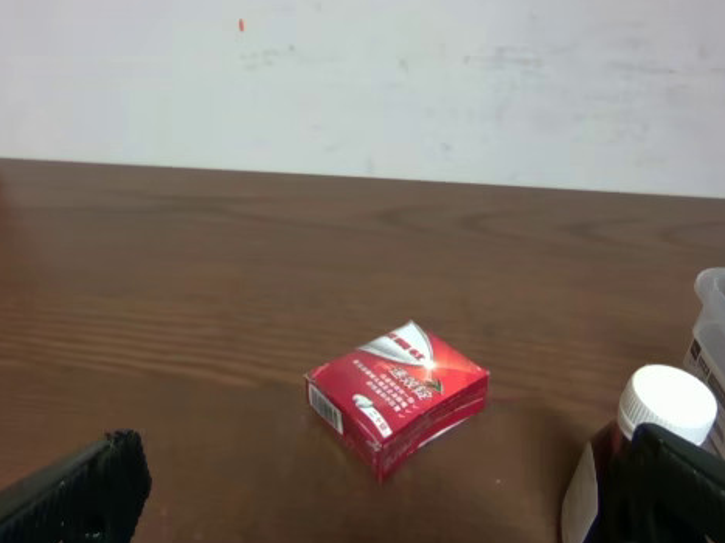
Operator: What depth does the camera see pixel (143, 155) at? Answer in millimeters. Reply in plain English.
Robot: Pixel (143, 155) appears at a camera distance of 667 mm.
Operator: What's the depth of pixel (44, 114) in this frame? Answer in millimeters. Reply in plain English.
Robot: The depth of pixel (44, 114) is 654 mm.
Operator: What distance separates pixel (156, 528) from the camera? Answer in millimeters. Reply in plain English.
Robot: Seen from the camera, pixel (156, 528) lies at a depth of 252 mm.
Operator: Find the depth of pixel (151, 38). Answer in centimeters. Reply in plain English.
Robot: The estimated depth of pixel (151, 38) from the camera is 58.6 cm.
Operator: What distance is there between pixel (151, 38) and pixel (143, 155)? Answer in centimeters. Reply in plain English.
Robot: The vector from pixel (151, 38) to pixel (143, 155) has a length of 15.0 cm.
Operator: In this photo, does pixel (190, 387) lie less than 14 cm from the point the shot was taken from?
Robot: No
